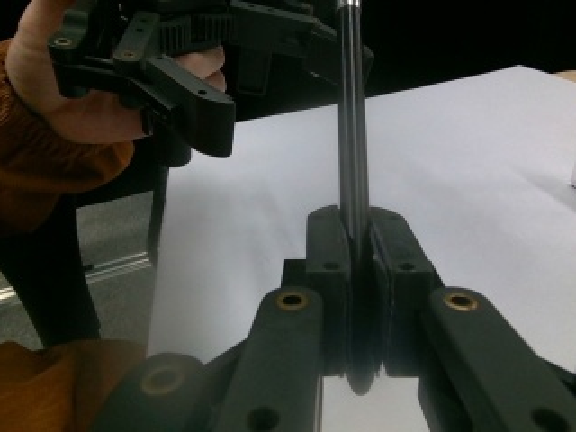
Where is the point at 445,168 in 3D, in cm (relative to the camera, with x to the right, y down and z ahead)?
(14.4, -4.4, 34.6)

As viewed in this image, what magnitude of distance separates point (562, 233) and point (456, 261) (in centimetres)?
8.1

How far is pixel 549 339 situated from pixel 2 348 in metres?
0.440

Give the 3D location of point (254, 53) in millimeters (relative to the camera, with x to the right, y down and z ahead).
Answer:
(-19, -93, 226)

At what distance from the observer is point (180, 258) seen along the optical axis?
0.305m

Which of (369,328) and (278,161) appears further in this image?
(278,161)

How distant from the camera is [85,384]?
0.342m

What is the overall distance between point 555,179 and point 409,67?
23.76 inches

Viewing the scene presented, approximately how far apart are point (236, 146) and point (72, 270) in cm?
22.7

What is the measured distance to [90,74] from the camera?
0.519ft

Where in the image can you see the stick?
[351, 116]

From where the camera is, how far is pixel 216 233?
1.065 ft

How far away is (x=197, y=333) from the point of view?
24.3 centimetres

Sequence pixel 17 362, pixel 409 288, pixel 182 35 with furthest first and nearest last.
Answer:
pixel 17 362, pixel 182 35, pixel 409 288

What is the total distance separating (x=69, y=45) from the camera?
0.511ft

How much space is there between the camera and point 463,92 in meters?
0.483

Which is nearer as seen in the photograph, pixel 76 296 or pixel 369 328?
pixel 369 328

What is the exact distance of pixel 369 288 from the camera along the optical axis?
0.084 m
